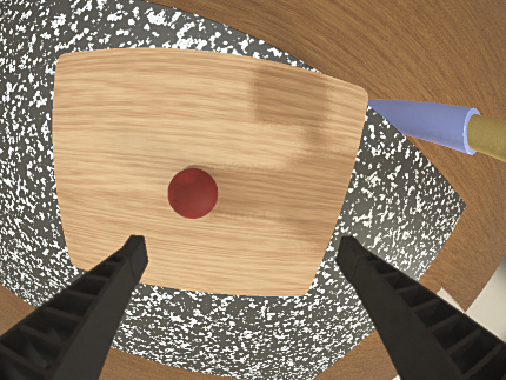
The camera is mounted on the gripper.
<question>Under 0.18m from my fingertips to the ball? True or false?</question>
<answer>true</answer>
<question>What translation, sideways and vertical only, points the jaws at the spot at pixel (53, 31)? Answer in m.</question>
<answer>left 0.248m, then up 0.210m</answer>
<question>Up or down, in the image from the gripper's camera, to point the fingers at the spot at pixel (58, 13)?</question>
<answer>up</answer>
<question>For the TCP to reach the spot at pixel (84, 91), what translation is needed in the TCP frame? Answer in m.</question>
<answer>left 0.190m, then up 0.110m, then forward 0.165m</answer>
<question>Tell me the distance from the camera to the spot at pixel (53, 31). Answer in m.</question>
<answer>about 0.193m</answer>
